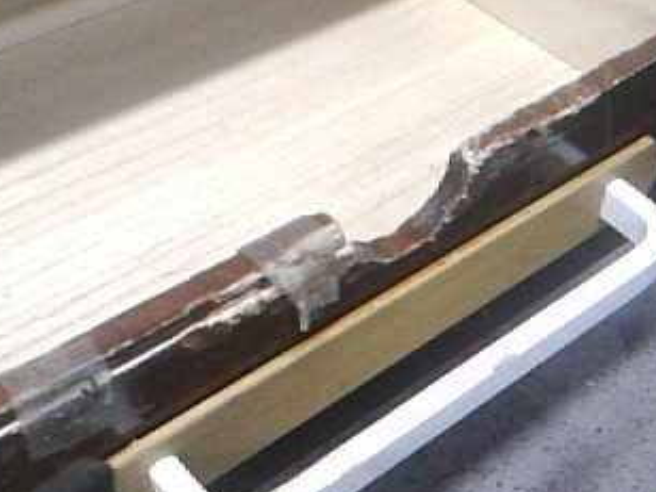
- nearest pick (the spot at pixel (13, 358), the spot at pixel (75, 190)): the spot at pixel (13, 358)
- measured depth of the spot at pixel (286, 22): 44 cm
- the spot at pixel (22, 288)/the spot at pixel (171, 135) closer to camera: the spot at pixel (22, 288)
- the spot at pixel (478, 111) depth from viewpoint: 39 cm
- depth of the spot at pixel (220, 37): 43 cm
